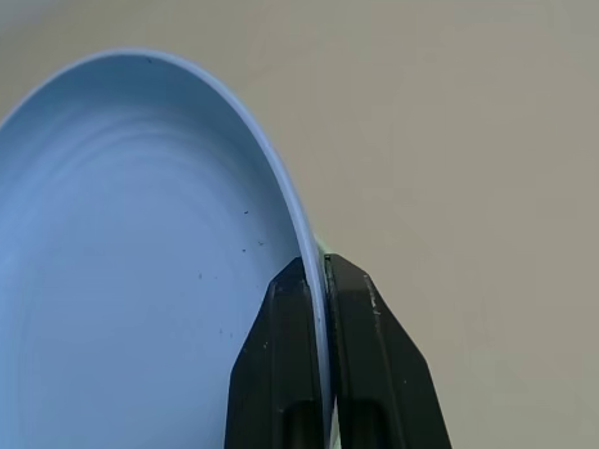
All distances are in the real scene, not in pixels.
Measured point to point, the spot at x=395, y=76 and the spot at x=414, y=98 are 0.030 m apart.
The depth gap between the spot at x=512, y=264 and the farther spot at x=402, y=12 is 0.158 m.
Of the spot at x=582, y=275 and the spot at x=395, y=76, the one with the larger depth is the spot at x=395, y=76.
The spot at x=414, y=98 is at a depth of 0.316 m.
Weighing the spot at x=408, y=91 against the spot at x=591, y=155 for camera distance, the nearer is the spot at x=591, y=155.
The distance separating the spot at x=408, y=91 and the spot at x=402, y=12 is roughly 0.093 m.
